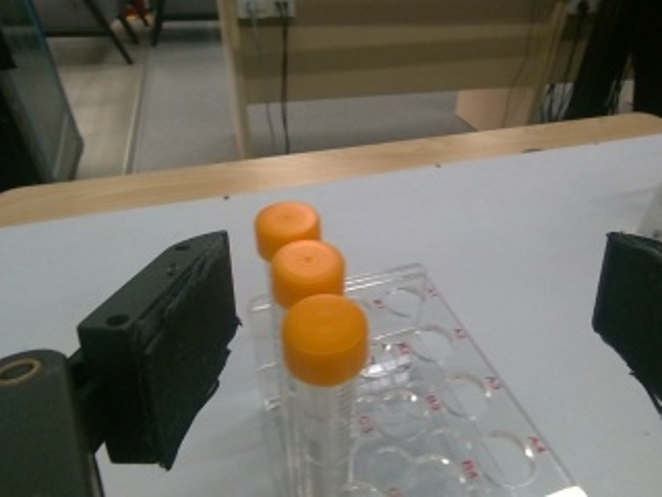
Q1. Can you estimate how wide the orange cap near (323, 324) actually is? (in cm) Leave out the unit.
A1. 2.0

Q2. How far apart, point to point, are the orange-capped tube near (309, 261) and the orange cap near (323, 324)? (in cm) Leave out the unit.
A2. 2.4

